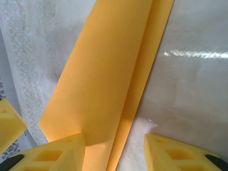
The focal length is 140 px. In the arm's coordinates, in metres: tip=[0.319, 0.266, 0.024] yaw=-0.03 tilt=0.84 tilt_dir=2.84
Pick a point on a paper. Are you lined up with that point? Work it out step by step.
Paper: at (107, 71)
Going straight down, the gripper lands at: (129, 131)
Error right in the image ≈ -0.010 m
Error up in the image ≈ 0.045 m
Image right, in the arm's axes = (cos(yaw), sin(yaw)) = (cos(-0.03), sin(-0.03)) = (1.000, -0.030)
Image up, in the arm's axes = (-sin(yaw), cos(yaw)) = (0.030, 1.000)
Move = error right × image right + error up × image up = -0.010 × (1.000, -0.030) + 0.045 × (0.030, 1.000) = (-0.009, 0.045) m
New position = tip + move = (0.319, 0.266) + (-0.009, 0.045) = (0.310, 0.311) m
Length of the move = √((-0.009)² + 0.045²) = 0.046 m
Lined up (within 0.02 m)? 0.046 ≥ 0.02, so no
